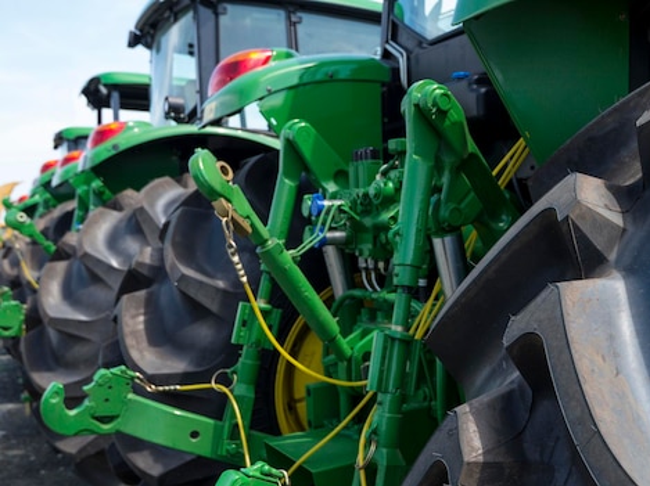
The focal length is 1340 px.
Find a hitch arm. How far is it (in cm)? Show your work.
Pixel: (139, 418)
Endpoints: (42, 396), (261, 449)
Size in pixels = √((261 - 42)² + (449 - 396)²) = 225 px
True size ≈ 57.8 cm
Distance from the camera = focal length × true size / size in pixels = 1340 × 57.8 / 225 = 344.2 cm
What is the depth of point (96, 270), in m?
4.81
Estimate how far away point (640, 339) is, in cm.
217.5
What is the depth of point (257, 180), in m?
3.91
